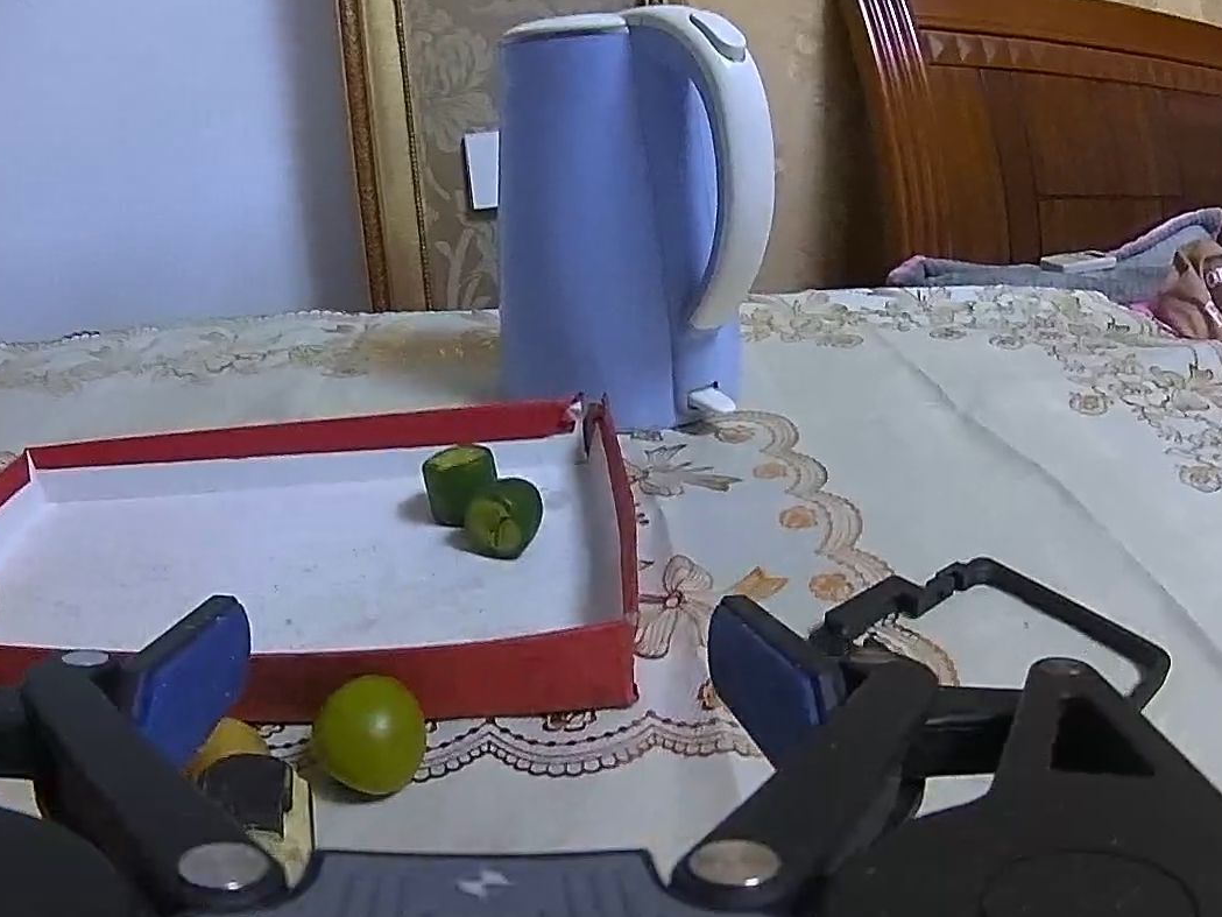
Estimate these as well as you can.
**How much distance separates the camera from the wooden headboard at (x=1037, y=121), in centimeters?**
99.6 centimeters

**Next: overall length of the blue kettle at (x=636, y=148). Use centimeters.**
23.0 centimeters

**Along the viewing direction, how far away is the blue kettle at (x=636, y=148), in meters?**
0.442 meters

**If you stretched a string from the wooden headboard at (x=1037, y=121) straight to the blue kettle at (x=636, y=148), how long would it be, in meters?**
0.929 meters

